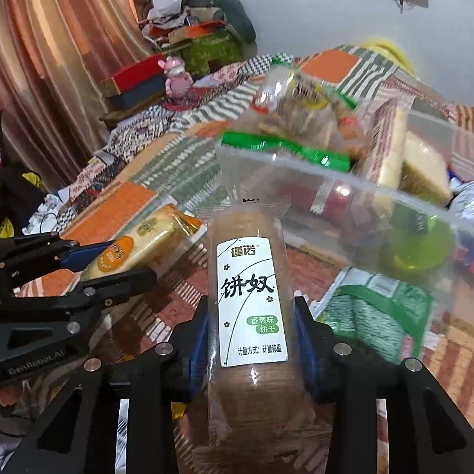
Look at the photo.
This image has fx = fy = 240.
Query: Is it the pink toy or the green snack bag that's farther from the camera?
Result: the pink toy
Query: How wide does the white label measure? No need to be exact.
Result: 1 inch
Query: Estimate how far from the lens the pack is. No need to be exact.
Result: 6 inches
